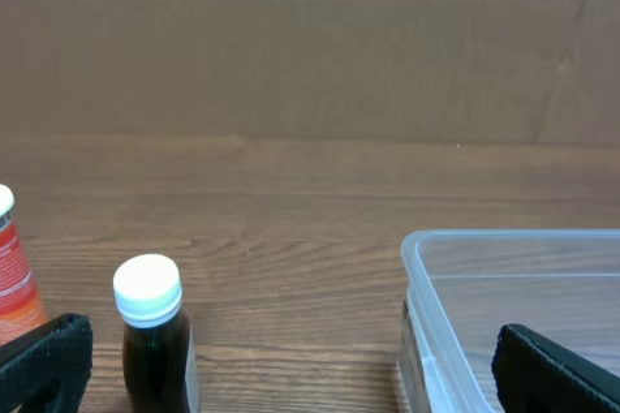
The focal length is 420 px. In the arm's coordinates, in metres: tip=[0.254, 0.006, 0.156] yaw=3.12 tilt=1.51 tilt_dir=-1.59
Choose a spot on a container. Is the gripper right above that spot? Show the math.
Container: pixel (605, 288)
Going straight down, the gripper lands: below the picture
Gap right in the picture ≈ 0.216 m
Gap up in the picture ≈ 0.147 m
Picture right, in the arm's axes = (cos(yaw), sin(yaw)) = (cos(3.12), sin(3.12)) = (-1.000, 0.022)
Picture up, in the arm's axes = (-sin(yaw), cos(yaw)) = (-0.022, -1.000)
Move = gap right × picture right + gap up × picture up = 0.216 × (-1.000, 0.022) + 0.147 × (-0.022, -1.000) = (-0.219, -0.142) m
Target = tip + move = (0.254, 0.006) + (-0.219, -0.142) = (0.035, -0.136) m
Length of the move = √((-0.219)² + (-0.142)²) = 0.261 m
Lined up (within 0.02 m)? 0.261 ≥ 0.02, so no
